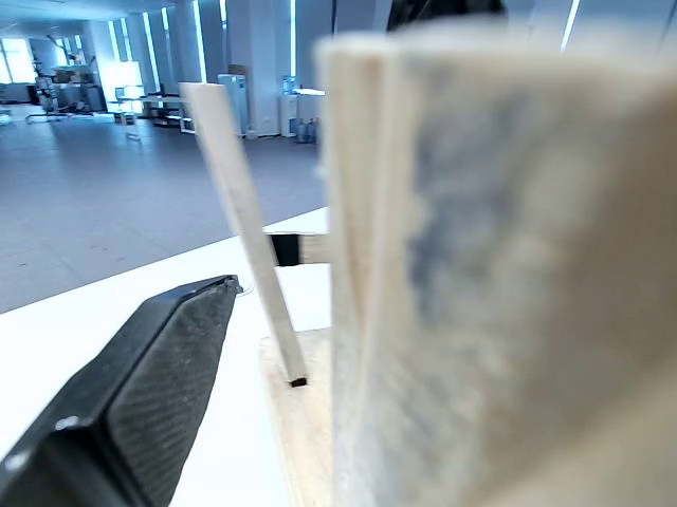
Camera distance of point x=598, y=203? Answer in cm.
10.2 cm
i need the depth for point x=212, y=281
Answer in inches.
3.6 in
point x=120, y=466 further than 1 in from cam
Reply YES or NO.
YES
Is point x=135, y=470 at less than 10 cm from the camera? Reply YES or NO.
YES
